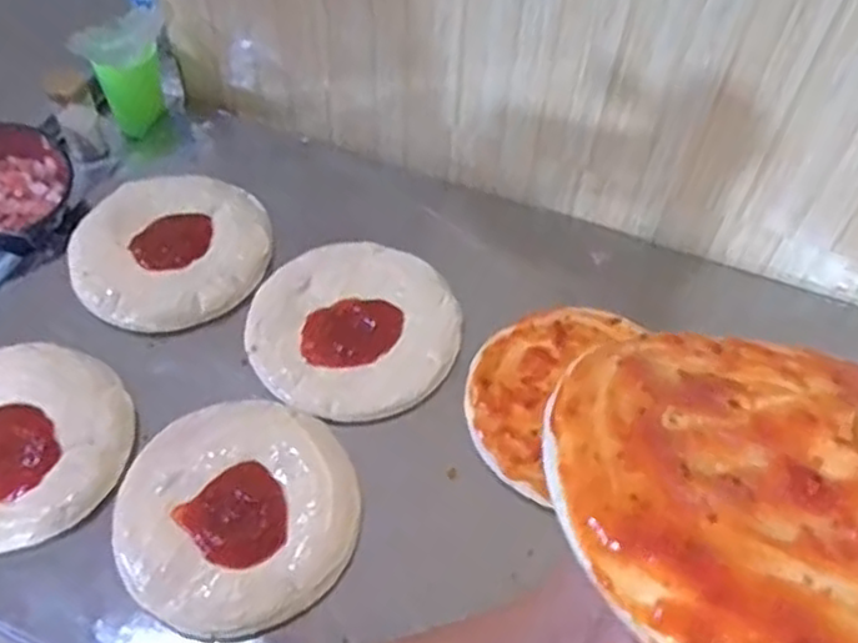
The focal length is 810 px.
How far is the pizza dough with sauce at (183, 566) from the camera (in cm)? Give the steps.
Edge pixels: (112, 519), (361, 519)
Actual size ≈ 21.1 cm
Size in the image = 361 − 112 = 249 px
Depth = focal length × actual size / size in the image = 810 × 21.1 / 249 = 68.6 cm
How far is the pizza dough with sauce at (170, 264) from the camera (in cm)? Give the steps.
Edge pixels: (66, 254), (272, 254)
Actual size ≈ 21.4 cm
Size in the image = 272 − 66 = 206 px
Depth = focal length × actual size / size in the image = 810 × 21.4 / 206 = 84.1 cm
